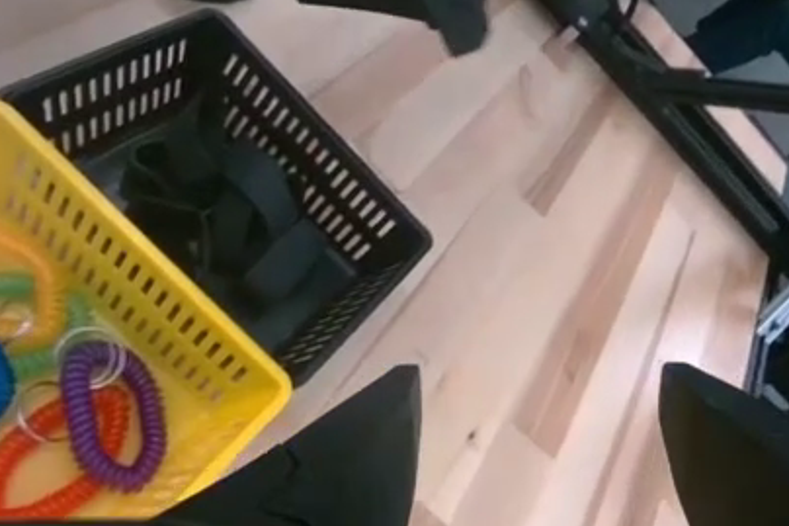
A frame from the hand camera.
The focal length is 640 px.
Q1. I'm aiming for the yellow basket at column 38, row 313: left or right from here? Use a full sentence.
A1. To line up with the yellow basket at column 38, row 313, the gripper must shift left.

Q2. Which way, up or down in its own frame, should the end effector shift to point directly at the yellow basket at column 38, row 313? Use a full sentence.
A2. To aim directly at the yellow basket at column 38, row 313, the end effector must shift, in its own frame, down.

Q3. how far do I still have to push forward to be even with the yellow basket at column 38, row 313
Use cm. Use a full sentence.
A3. Depth-wise, along the approach, the yellow basket at column 38, row 313 lies in front of the fingers by 12.7 centimetres.

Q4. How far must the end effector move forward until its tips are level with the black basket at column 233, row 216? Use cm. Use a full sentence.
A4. Counting only the direction the gripper points, the black basket at column 233, row 216 is ahead of the jaw tips by 18.9 centimetres.

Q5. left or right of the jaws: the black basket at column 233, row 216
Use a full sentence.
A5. Compared with the jaws, the black basket at column 233, row 216 is off to the left.

